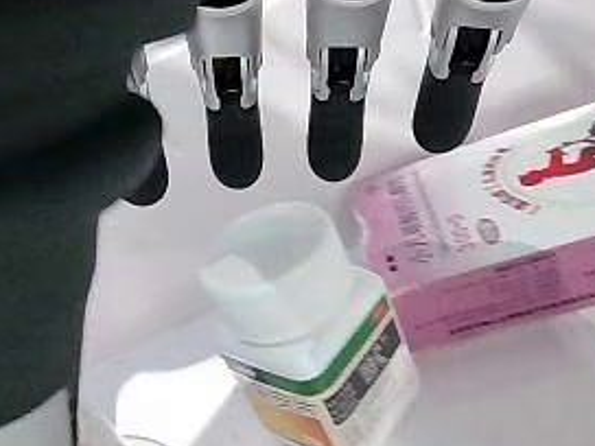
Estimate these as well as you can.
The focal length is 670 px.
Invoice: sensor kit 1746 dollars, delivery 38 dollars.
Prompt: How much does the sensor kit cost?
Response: 1746 dollars

Prompt: If you stretched a string from the surface at 545,331 straight to the surface at 272,226, how long would it be? Answer in a sentence.
Response: It comes to 8.6 cm.

Prompt: Where along the depth axis is the surface at 473,274, counting from the camera? Tell me briefly.
Response: Maybe 18.4 cm.

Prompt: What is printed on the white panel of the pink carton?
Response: It has a red figure with curved red lettering around it.

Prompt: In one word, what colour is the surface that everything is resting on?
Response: White

Prompt: How much distance lies between the small white-capped medicine bottle located at 307,329 and the surface at 156,81, point to point? Answer in a sentence.
Response: It comes to 9.6 cm.

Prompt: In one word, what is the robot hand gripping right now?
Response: Nothing

Prompt: Find the distance between the surface at 469,322 and the surface at 460,364. Tell me briefly.
Response: approx 1.3 cm

